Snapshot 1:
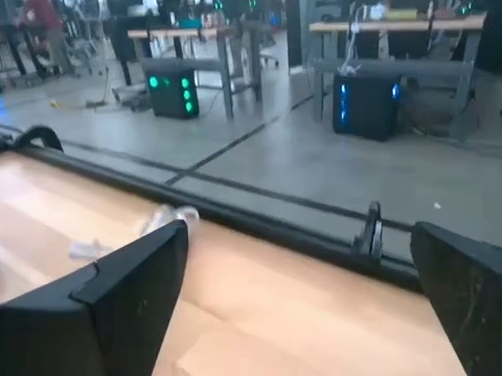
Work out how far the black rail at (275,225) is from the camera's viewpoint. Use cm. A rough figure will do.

36

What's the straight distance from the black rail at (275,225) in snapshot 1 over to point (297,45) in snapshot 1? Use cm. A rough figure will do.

398

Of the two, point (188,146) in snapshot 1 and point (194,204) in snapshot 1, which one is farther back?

point (188,146) in snapshot 1

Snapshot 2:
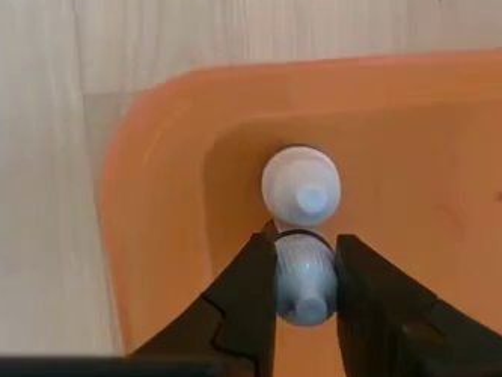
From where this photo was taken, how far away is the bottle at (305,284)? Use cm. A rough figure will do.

9

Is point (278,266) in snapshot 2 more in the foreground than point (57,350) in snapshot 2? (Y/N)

Y

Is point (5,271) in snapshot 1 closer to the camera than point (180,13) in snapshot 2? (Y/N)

N

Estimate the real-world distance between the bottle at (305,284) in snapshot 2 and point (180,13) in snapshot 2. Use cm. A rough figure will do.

8

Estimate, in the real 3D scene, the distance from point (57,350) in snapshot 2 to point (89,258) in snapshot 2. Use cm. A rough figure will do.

3

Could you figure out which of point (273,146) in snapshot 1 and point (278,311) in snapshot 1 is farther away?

point (273,146) in snapshot 1

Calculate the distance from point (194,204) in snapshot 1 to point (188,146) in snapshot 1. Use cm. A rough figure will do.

235

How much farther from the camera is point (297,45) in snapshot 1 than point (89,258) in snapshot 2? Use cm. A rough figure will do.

378

